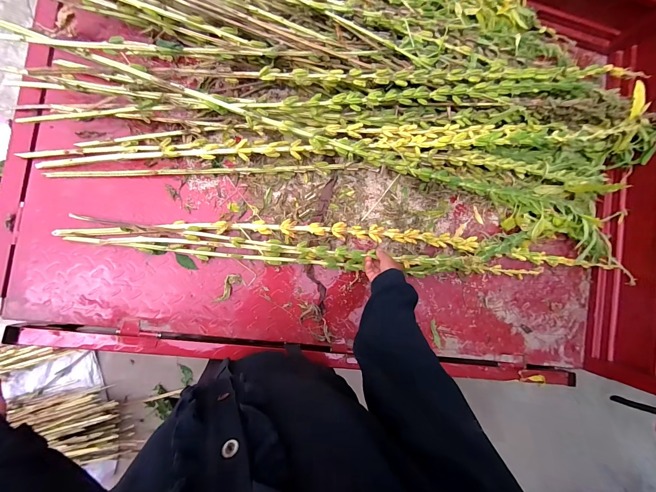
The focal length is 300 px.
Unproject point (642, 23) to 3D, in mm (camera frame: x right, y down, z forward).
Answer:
(867, -615, 824)

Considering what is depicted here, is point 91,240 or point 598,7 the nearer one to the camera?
point 91,240

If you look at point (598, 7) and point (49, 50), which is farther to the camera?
point (598, 7)

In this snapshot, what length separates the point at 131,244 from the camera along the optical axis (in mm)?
645

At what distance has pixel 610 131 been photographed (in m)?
0.707

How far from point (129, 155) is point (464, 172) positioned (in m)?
0.790

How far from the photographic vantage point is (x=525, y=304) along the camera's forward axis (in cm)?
83.8

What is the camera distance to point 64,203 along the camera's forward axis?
643mm

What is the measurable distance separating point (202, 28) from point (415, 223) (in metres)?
0.631

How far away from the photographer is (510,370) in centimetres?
82.5

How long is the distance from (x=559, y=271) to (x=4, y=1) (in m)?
2.184

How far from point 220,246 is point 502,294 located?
747 mm

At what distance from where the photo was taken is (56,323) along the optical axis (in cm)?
66.5

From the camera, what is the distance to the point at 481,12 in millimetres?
760

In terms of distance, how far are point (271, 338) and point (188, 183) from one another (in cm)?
41.4

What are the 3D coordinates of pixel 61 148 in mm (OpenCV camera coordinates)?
(-576, -211, 645)

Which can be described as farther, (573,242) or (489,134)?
(573,242)

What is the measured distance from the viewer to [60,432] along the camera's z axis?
0.982 m

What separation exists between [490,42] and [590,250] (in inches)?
23.73

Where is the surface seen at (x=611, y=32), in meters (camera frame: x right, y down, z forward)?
(0.837, -0.630, 0.882)

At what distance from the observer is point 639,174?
0.801 m
